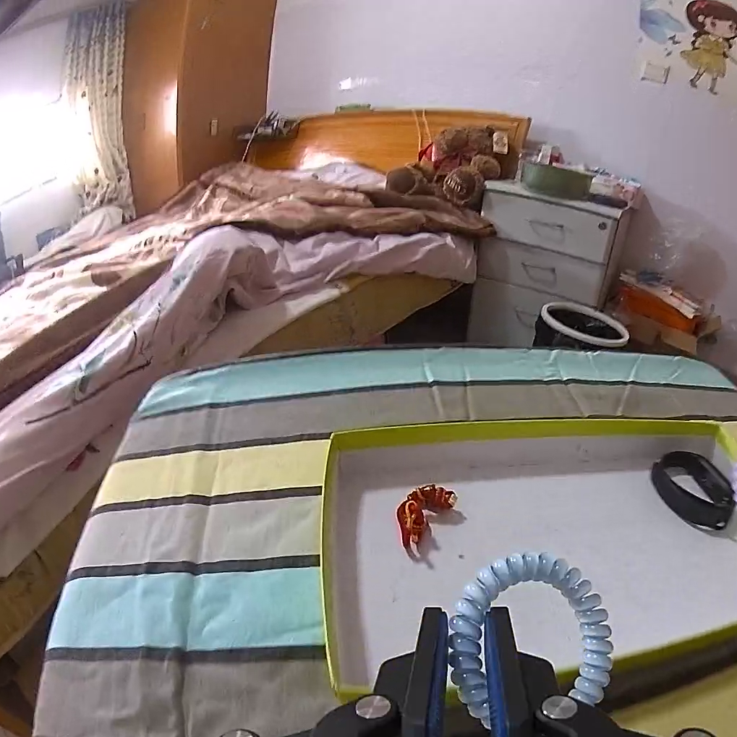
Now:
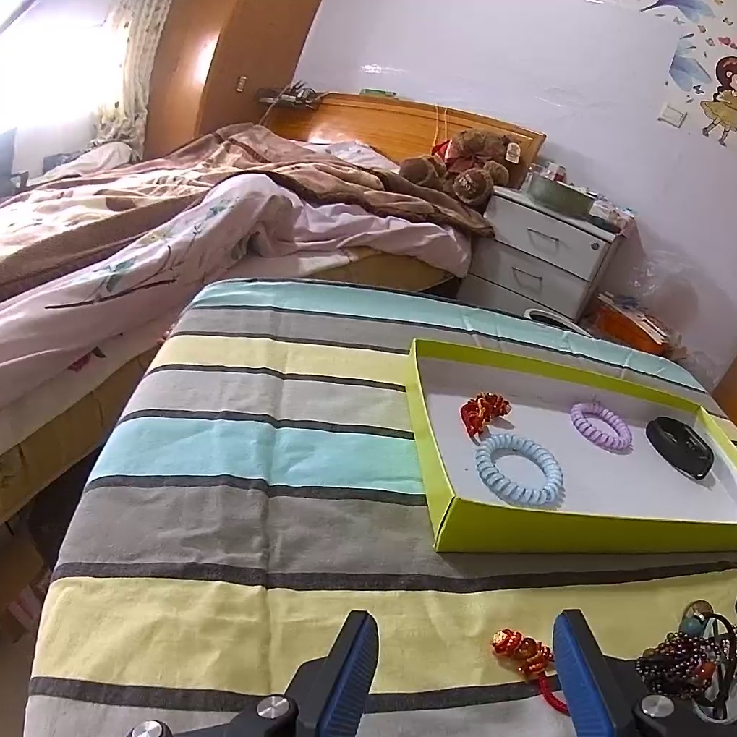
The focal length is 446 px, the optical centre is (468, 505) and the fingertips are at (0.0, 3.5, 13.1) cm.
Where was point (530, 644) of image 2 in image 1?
out of view
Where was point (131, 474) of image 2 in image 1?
[72, 645]
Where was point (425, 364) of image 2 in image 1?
[352, 459]
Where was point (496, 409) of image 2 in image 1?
[436, 505]
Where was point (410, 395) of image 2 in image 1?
[327, 511]
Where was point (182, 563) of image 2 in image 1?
out of view
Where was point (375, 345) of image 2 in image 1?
[313, 432]
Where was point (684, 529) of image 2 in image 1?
[680, 648]
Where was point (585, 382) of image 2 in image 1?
[562, 433]
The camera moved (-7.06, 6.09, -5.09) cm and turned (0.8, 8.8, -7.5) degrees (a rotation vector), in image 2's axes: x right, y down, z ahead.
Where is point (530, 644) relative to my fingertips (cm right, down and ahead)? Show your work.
In image 1: out of view, so can't triangulate
Depth ≈ 17.8 cm
Right of the camera ≈ 2.6 cm
Down from the camera ≈ 5.8 cm
Offset = (right, down, depth) - fingertips = (2.6, 5.8, 17.8) - (0.0, 3.5, 13.1) = (2.6, 2.3, 4.7) cm
Between the fingers? no
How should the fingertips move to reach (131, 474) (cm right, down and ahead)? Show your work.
In image 1: (72, 645)
Lens distortion: too large to triangulate
Depth ≈ 16.8 cm
Right of the camera ≈ -16.2 cm
Down from the camera ≈ -1.5 cm
Offset = (right, down, depth) - fingertips = (-16.2, -1.5, 16.8) - (0.0, 3.5, 13.1) = (-16.2, -5.0, 3.7) cm
Between the fingers? no
